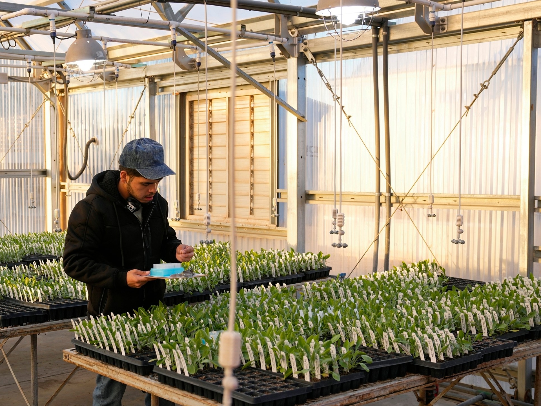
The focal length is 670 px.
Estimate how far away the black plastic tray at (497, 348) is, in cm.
307.8
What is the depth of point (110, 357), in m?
2.896
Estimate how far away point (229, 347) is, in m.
1.260
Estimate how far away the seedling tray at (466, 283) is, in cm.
466.4
